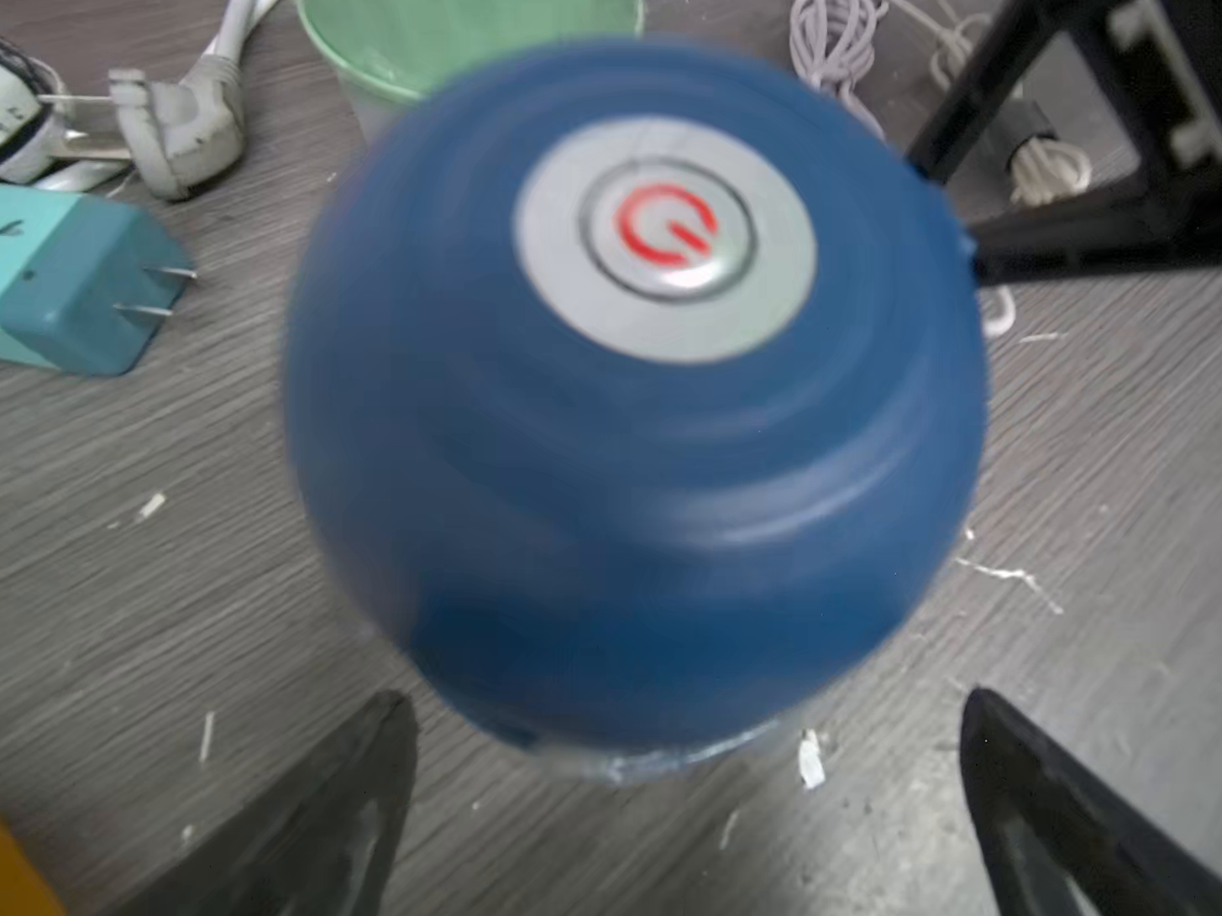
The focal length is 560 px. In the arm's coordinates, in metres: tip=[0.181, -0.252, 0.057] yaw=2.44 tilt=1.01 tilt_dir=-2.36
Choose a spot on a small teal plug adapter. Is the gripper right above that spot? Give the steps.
Small teal plug adapter: pixel (40, 277)
Spot straight below the gripper: (650, 737)
Gap right in the picture ≈ -0.155 m
Gap up in the picture ≈ 0.092 m
Picture right, in the arm's axes = (cos(yaw), sin(yaw)) = (cos(2.44), sin(2.44)) = (-0.764, 0.645)
Picture up, in the arm's axes = (-sin(yaw), cos(yaw)) = (-0.645, -0.764)
Move = gap right * picture right + gap up * picture up = -0.155 * (-0.764, 0.645) + 0.092 * (-0.645, -0.764) = (0.059, -0.170) m
Goal = tip + move = (0.181, -0.252) + (0.059, -0.170) = (0.240, -0.422) m
Distance to move = sqrt(0.059^2 + (-0.170)^2) = 0.180 m
Lined up (within 0.02 m)? 0.180 >= 0.02, so no
